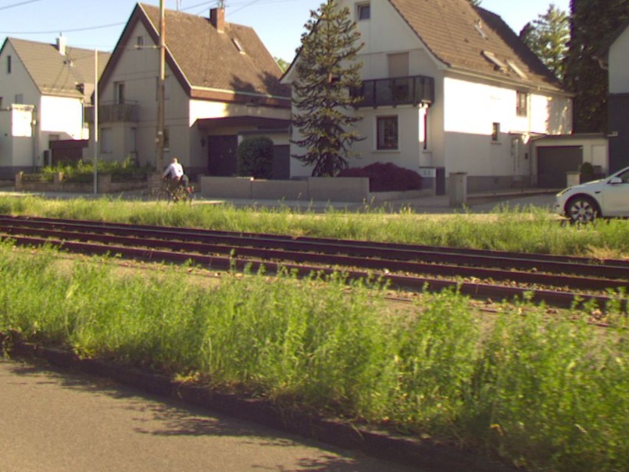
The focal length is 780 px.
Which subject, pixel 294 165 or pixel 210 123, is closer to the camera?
pixel 294 165

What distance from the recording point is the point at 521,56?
148 feet

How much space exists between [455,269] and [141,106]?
34103 mm

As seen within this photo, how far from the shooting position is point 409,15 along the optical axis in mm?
35508

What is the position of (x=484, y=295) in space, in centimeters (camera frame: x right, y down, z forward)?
(214, 71, 1033)

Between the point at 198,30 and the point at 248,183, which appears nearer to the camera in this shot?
the point at 248,183

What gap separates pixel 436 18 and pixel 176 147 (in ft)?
49.8

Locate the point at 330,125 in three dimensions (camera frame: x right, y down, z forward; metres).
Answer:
(0.63, -4.36, 31.66)

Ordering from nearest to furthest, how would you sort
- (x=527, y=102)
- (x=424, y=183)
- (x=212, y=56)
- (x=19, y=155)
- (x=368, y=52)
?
(x=424, y=183)
(x=368, y=52)
(x=527, y=102)
(x=212, y=56)
(x=19, y=155)

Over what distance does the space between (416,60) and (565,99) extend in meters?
13.5

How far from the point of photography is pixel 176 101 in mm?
41930

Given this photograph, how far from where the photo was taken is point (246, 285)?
11.0m

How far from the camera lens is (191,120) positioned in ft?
136

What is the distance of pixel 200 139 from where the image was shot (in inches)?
1666

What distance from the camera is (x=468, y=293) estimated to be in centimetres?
1031

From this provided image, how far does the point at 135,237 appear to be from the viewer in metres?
18.3

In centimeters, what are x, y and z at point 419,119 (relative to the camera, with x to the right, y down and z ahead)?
(434, -472, 3260)

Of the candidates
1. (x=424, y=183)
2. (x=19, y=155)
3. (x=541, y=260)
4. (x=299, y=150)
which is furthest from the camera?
(x=19, y=155)

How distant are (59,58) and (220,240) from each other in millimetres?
42956

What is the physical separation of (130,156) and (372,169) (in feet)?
54.8

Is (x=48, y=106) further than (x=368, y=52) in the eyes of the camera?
Yes

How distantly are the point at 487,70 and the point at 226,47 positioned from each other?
17.9 metres

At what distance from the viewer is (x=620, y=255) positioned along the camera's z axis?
41.6ft
